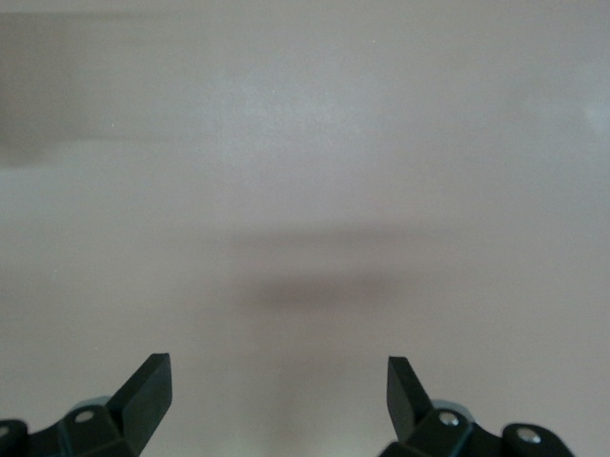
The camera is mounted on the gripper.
Q1. Assess if the point at column 174, row 437 is at a larger distance from the camera than the point at column 435, row 59.
A1. yes

Q2. How far is the point at column 378, row 324 from where the picture was taken?
A2. 59.4 cm

Q3. Estimate the camera's range to the point at column 311, row 103.
A3. 54.1 cm

Q4. In this picture, how far from the camera is the point at column 333, row 305?
A4. 58.8 cm

Q5. Tell me if the point at column 390, row 72 is beyond 40 cm from the camera.
A5. yes

Q6. What's the camera's distance to the point at column 265, row 305?
A6. 58.5 cm

